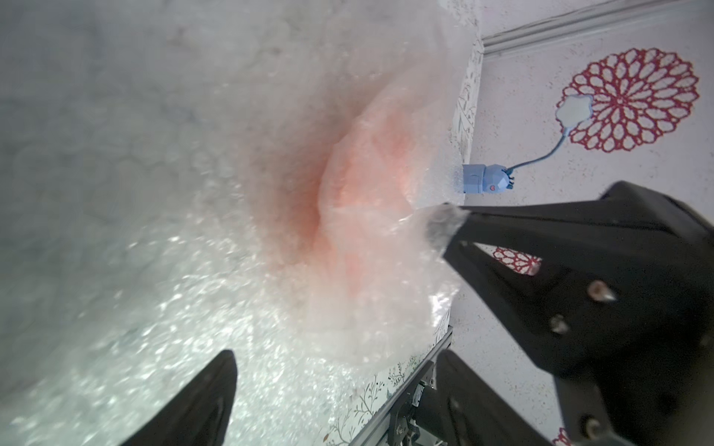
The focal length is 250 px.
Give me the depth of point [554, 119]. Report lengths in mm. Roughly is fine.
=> ~605 millimetres.
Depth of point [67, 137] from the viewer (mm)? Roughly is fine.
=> ~86 millimetres.
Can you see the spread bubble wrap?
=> Yes.
